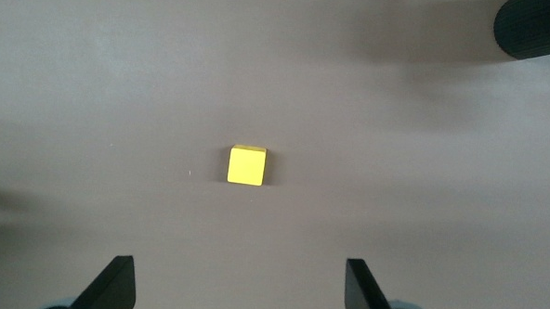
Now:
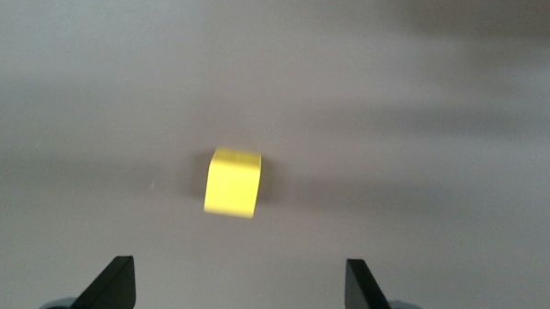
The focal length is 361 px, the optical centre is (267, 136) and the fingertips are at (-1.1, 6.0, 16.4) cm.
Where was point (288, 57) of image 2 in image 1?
[284, 80]
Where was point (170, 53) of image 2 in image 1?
[203, 79]
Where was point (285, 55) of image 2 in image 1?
[282, 79]
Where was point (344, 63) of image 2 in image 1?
[322, 83]
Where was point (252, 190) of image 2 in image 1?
[259, 167]
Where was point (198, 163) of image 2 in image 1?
[221, 154]
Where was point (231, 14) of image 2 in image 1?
[245, 53]
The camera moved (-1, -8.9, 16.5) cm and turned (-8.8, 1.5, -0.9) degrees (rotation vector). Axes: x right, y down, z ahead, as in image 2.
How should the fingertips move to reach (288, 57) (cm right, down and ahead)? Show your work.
In image 1: (284, 80)
Lens distortion: small
Without the rotation = (284, 80) rotated by (8.8, -1.5, 0.9) degrees = (276, 22)
Parallax in y = 22 - 57 = -35 px
Pixels from centre = 22 - 136 = -114 px
Depth = (focal length * move down - pixels from centre * move ahead) / parallax = (361 * (-8.9) - (-114) * 16.5) / (-35) = (-3212.9 - (-1881)) / (-35) = -1331.9 / (-35) = 38.1 cm
Right of the camera = (x - centre x) * depth / focal length = (288 - 267) * 38.1 / 361 = 2.2 cm
Down from the camera = (y - centre y) * depth / focal length = (57 - 136) * 38.1 / 361 = -8.3 cm
From the fingertips = (right, down, depth) - fingertips = (2.2, -8.3, 38.1) - (-1.1, 6.0, 16.4) = (3.3, -14.3, 21.7) cm
Between the fingers? no
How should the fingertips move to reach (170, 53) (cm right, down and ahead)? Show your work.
In image 1: (203, 79)
Lens distortion: small
Without the rotation = (203, 79) rotated by (8.8, -1.5, 0.9) degrees = (192, 19)
Parallax in y = 19 - 53 = -34 px
Pixels from centre = 19 - 136 = -117 px
Depth = (focal length * move down - pixels from centre * move ahead) / parallax = (361 * (-8.9) - (-117) * 16.5) / (-34) = (-3212.9 - (-1930.5)) / (-34) = -1282.4 / (-34) = 37.7 cm
Right of the camera ≈ -10.1 cm
Down from the camera ≈ -8.8 cm
From the fingertips = (right, down, depth) - fingertips = (-10.1, -8.8, 37.7) - (-1.1, 6.0, 16.4) = (-9.0, -14.8, 21.3) cm
Between the fingers? no
